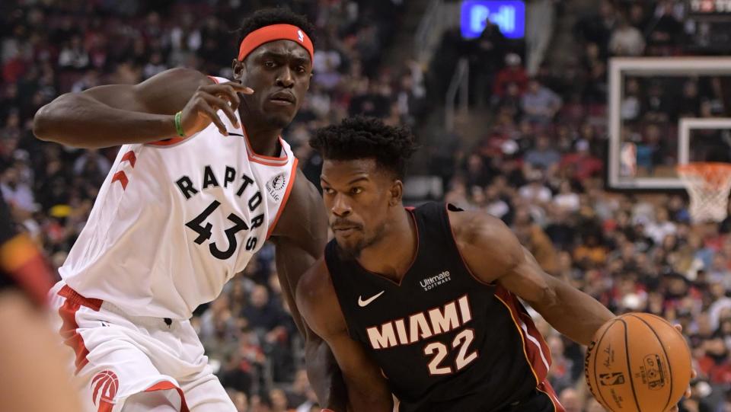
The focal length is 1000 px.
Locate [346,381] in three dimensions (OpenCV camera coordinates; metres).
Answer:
(-0.08, 0.71, 4.04)

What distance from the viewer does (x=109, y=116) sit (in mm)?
3646

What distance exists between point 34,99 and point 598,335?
42.2 ft

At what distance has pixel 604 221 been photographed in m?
12.7

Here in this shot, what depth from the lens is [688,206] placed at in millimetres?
12648

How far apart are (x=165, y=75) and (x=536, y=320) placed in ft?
22.3

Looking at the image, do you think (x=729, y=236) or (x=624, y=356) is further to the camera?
(x=729, y=236)

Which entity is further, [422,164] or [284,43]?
[422,164]

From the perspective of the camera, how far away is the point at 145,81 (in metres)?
3.96

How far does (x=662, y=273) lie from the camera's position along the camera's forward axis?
11500mm

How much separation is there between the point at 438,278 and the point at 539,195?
386 inches

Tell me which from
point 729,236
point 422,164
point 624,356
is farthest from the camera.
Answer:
point 422,164

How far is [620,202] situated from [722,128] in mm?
1536

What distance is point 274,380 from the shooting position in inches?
424

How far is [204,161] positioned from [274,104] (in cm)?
37

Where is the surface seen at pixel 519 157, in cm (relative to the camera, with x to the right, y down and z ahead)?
(222, -70, 1445)

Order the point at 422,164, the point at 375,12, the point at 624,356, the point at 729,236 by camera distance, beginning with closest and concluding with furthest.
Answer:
the point at 624,356 < the point at 729,236 < the point at 422,164 < the point at 375,12

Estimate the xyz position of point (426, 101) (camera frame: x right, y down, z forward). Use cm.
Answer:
(99, -168, 1614)

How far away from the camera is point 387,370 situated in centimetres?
401

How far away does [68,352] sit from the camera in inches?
141

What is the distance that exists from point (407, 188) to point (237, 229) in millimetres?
10586

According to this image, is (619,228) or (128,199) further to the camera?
(619,228)

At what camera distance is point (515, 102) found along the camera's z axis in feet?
51.5
